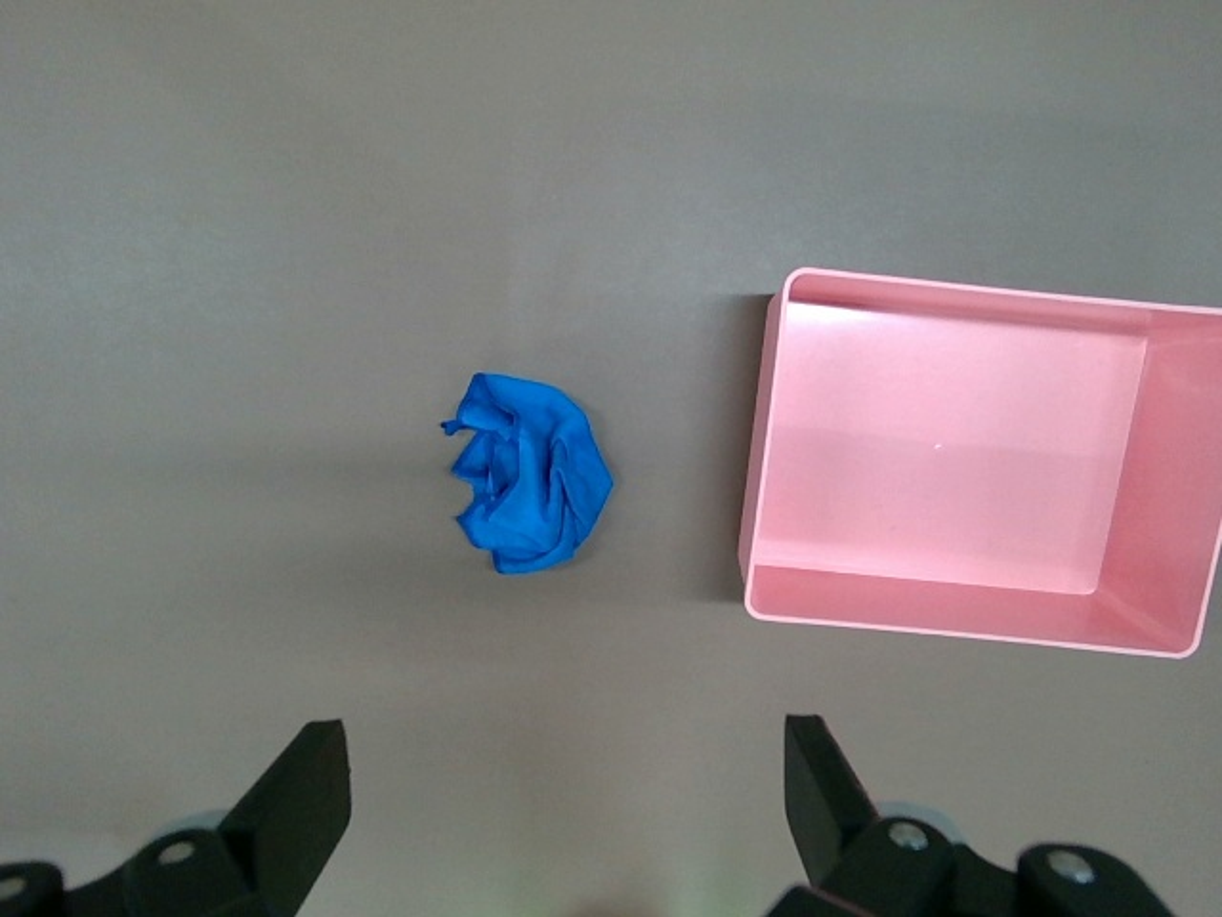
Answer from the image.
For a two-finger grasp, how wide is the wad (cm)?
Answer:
11.5
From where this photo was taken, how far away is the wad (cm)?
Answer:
57.1
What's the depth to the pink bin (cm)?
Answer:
59.7
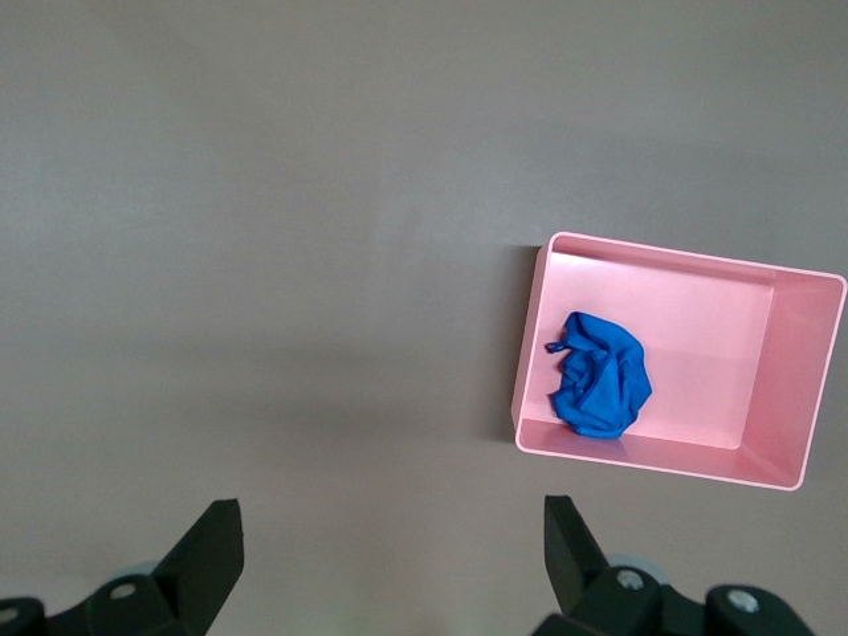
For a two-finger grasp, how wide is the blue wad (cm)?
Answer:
13.4
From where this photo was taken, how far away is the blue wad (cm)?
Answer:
61.2
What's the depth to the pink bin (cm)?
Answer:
58.4
